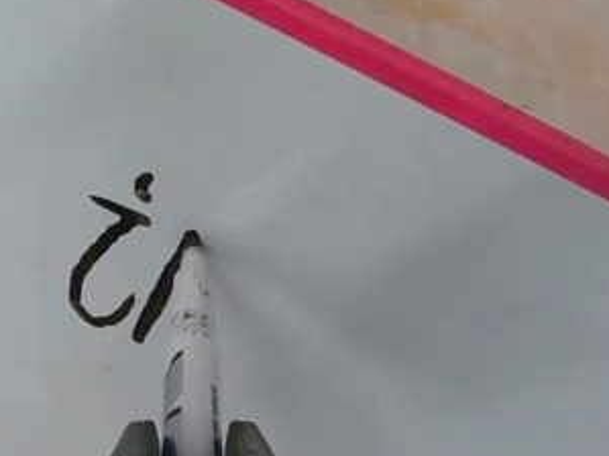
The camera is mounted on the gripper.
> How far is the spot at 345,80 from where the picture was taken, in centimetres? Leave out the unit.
16.0
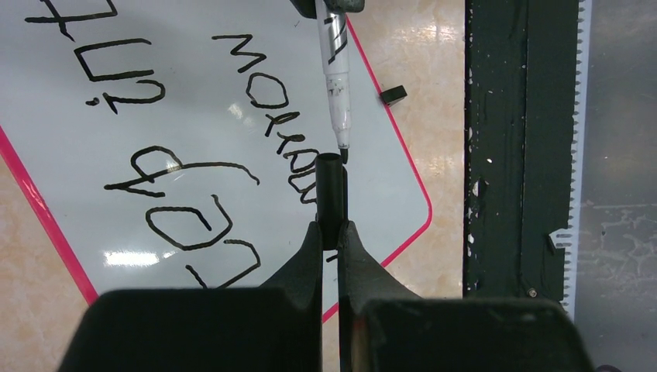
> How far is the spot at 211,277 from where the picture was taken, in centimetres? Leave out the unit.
22.0
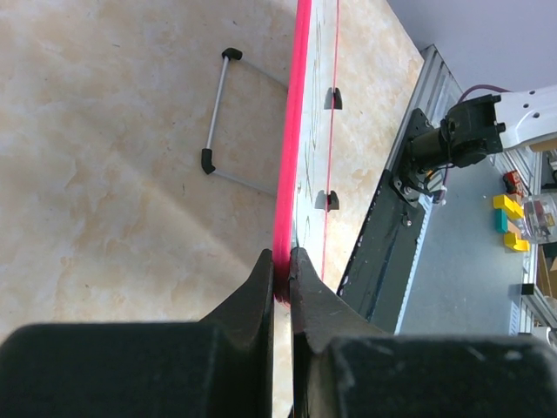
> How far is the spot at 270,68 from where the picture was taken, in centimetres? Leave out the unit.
47.2
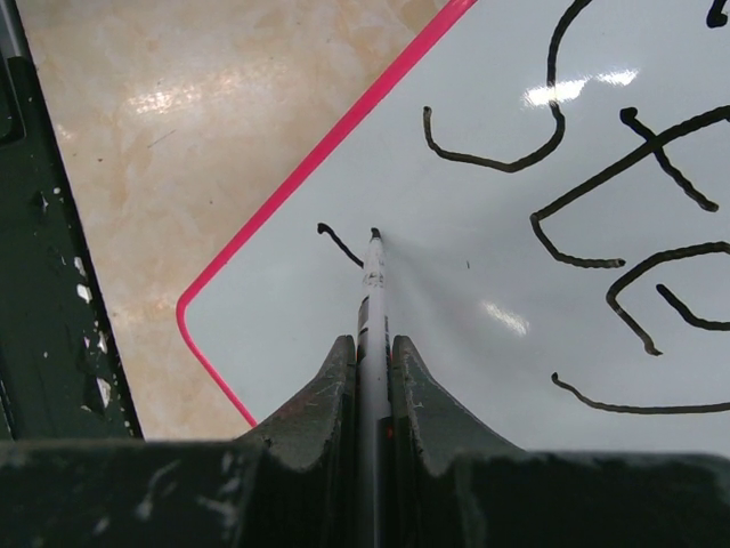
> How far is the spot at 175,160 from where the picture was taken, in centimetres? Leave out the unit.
31.2
